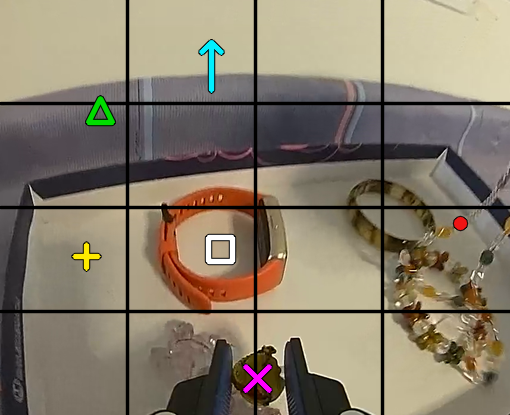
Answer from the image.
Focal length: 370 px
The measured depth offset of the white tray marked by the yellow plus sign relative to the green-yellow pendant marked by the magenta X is 0.05 m.
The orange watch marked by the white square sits 0.19 m from the camera.
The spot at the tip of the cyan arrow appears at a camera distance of 0.25 m.
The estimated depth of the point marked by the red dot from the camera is 0.24 m.
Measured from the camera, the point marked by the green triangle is 0.23 m away.
